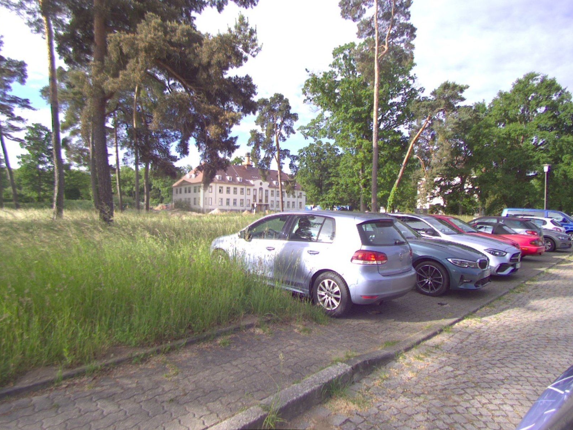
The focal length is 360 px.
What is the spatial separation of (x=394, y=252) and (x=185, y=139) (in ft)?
33.5

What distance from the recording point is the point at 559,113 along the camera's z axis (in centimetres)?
6750

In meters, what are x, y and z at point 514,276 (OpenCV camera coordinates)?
(5.54, 1.45, 8.90)

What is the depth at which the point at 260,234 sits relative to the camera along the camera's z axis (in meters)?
6.16

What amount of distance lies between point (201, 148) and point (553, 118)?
70381 mm

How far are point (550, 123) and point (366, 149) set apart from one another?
35.0m

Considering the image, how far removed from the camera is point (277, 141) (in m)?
63.2

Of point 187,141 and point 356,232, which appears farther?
point 187,141

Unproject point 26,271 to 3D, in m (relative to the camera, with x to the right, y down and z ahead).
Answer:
(-2.81, 0.59, 3.75)

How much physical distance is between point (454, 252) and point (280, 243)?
344cm

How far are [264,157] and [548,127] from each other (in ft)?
168

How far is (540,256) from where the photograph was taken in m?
13.7

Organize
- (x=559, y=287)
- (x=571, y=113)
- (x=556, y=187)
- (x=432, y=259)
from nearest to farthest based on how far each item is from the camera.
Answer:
(x=432, y=259)
(x=559, y=287)
(x=571, y=113)
(x=556, y=187)

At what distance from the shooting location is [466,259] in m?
6.61

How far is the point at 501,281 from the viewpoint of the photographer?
8.27 metres

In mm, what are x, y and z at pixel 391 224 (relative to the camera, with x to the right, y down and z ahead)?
(1668, 144, 5761)

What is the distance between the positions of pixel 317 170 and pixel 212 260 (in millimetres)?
76213

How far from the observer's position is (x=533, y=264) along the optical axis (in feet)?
37.2

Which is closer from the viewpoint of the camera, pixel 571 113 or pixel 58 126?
pixel 58 126

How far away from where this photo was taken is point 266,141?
64.7 metres

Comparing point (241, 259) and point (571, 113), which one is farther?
point (571, 113)

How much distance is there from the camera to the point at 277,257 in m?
5.10

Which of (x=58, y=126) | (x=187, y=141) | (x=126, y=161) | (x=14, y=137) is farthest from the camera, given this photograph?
(x=58, y=126)
